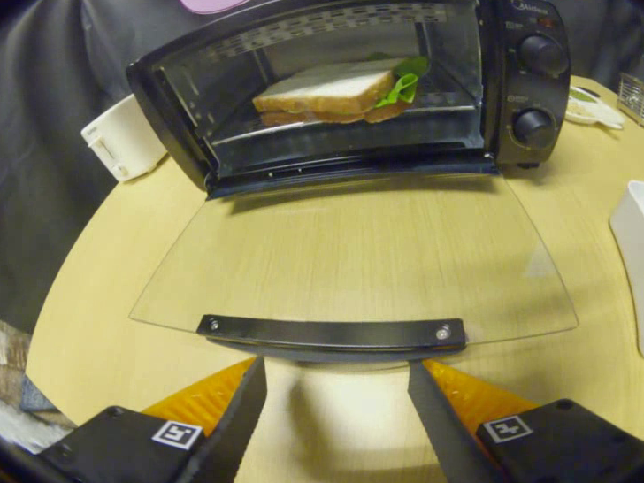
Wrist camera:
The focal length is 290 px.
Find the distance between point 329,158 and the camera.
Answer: 22.4 cm
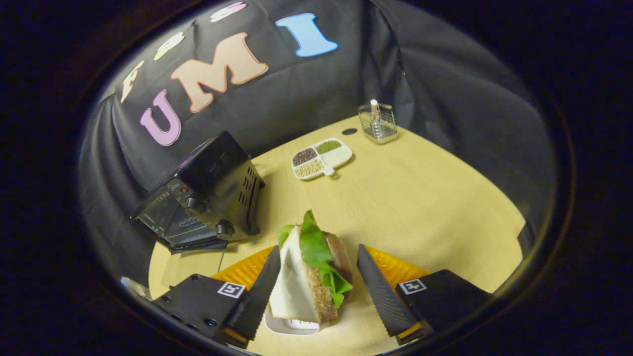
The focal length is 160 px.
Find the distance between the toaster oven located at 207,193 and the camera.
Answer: 20.7 cm
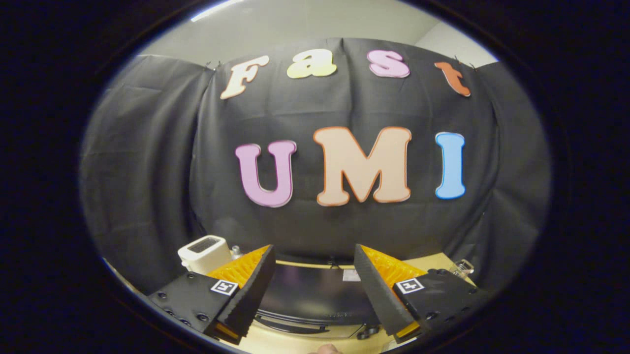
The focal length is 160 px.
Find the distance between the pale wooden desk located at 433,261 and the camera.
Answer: 50.7 cm
